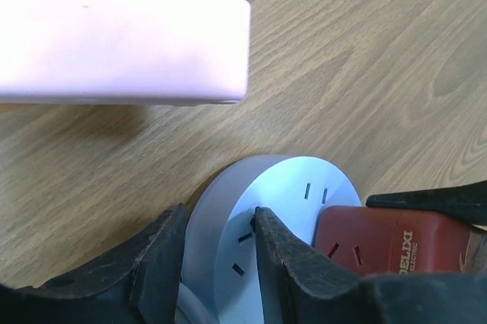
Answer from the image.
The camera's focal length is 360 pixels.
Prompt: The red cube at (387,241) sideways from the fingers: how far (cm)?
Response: right: 6.5cm

